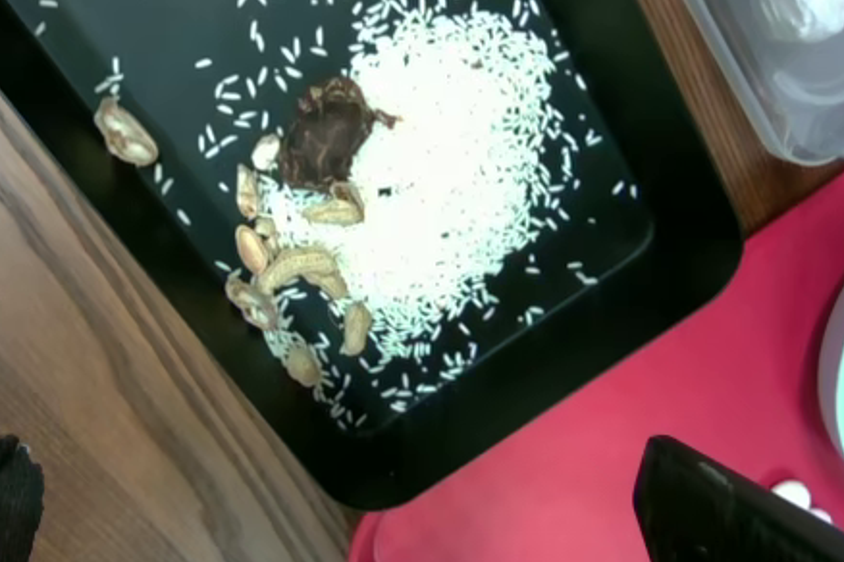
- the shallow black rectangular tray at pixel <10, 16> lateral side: left
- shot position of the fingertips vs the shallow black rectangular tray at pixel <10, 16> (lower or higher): lower
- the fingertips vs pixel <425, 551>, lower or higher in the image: higher
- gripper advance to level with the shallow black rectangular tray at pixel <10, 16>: 16.2 centimeters
